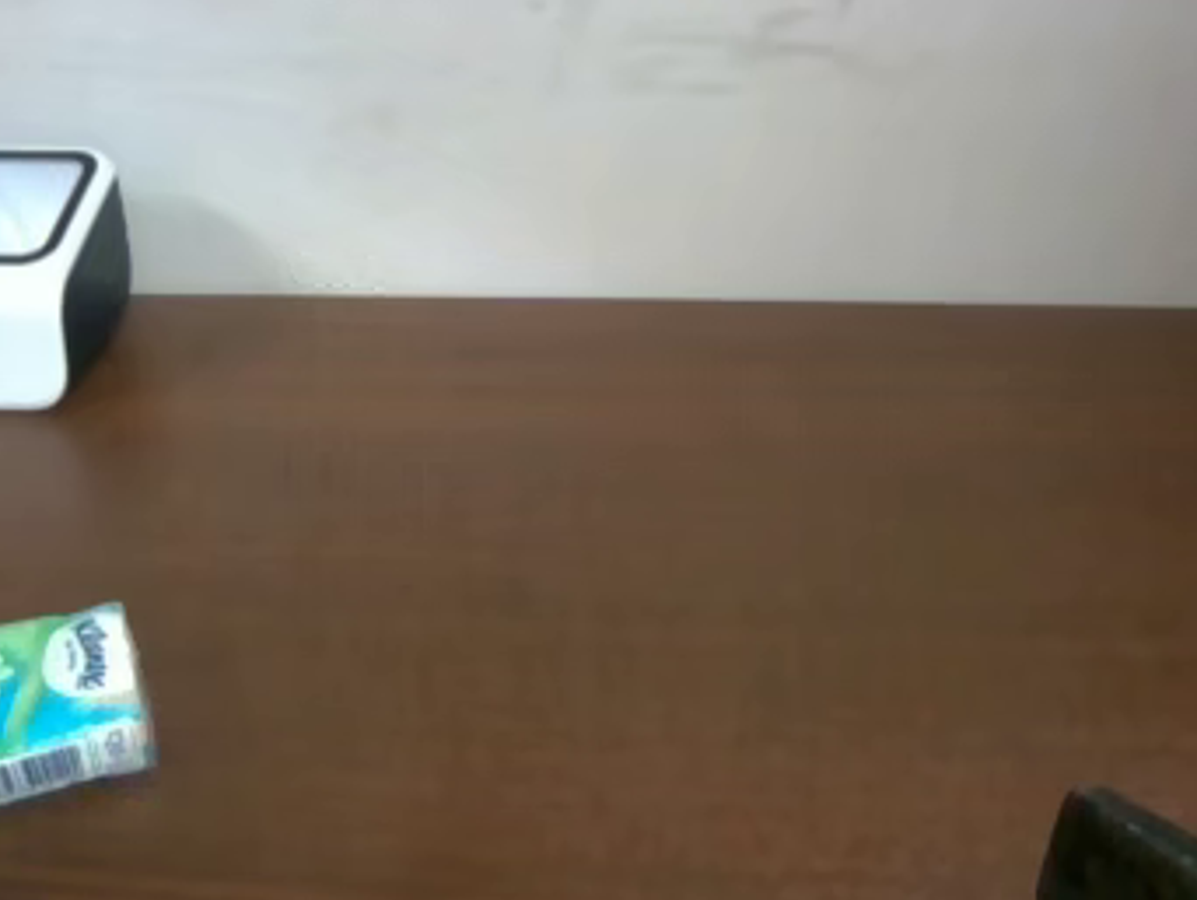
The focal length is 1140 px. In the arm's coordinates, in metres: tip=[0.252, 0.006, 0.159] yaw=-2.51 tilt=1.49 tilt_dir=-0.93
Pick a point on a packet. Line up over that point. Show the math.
Packet: at (1, 723)
Where the gripper would land: below the picture
Error right in the picture ≈ -0.137 m
Error up in the picture ≈ 0.165 m
Picture right, in the arm's axes = (cos(yaw), sin(yaw)) = (cos(-2.51), sin(-2.51)) = (-0.807, -0.590)
Picture up, in the arm's axes = (-sin(yaw), cos(yaw)) = (0.590, -0.807)
Move = error right * picture right + error up * picture up = -0.137 * (-0.807, -0.590) + 0.165 * (0.590, -0.807) = (0.208, -0.052) m
New position = tip + move = (0.252, 0.006) + (0.208, -0.052) = (0.460, -0.046) m
Length of the move = sqrt(0.208^2 + (-0.052)^2) = 0.214 m
Lined up before the move (within 0.02 m)? 0.214 >= 0.02, so no
